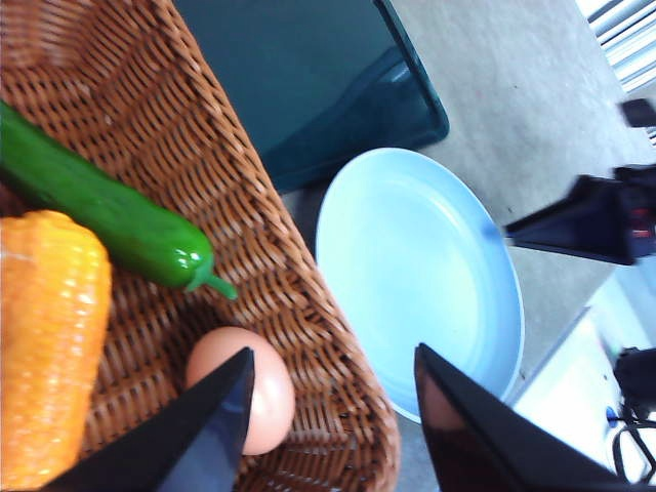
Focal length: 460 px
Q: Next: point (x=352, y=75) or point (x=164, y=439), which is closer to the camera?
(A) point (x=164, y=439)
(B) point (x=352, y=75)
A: (A)
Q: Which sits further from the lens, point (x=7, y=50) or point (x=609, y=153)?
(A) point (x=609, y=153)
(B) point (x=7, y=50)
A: (A)
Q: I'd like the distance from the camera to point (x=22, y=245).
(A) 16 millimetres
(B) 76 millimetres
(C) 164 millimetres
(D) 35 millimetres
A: (C)
